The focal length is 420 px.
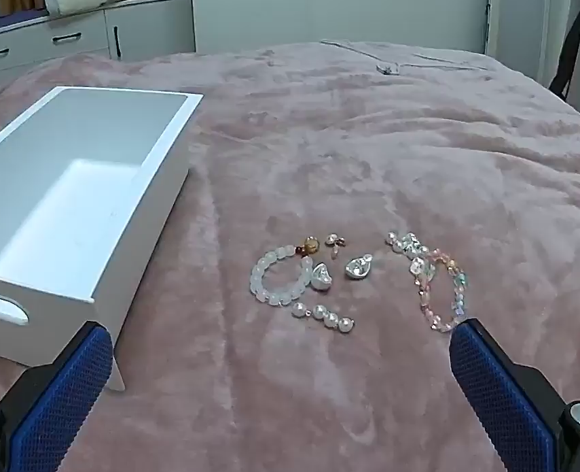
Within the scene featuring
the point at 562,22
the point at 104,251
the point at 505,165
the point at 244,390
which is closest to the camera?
the point at 104,251

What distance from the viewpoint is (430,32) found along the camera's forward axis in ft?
4.834

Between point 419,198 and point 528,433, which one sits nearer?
point 528,433

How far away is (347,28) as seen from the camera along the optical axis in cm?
139.5

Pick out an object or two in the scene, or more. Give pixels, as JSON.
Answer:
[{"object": "white bead bracelet", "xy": [275, 279]}]

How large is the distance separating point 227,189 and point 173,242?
10.1cm

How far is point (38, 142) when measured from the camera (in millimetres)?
379

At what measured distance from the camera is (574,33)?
1514 mm

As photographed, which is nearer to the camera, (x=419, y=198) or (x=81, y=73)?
(x=419, y=198)

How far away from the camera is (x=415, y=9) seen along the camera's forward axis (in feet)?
4.591

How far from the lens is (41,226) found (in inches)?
14.92

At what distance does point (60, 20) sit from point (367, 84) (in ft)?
4.638

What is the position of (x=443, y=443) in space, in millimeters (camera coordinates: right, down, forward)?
(109, 148, 256)

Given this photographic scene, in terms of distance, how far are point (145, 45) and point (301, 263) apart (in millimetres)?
1523

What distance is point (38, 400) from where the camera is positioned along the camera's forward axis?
0.071 m

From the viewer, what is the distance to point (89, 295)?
0.206m

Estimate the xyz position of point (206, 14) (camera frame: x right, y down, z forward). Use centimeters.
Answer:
(-27.6, -73.1, 122.7)

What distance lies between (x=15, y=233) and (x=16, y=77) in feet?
1.608
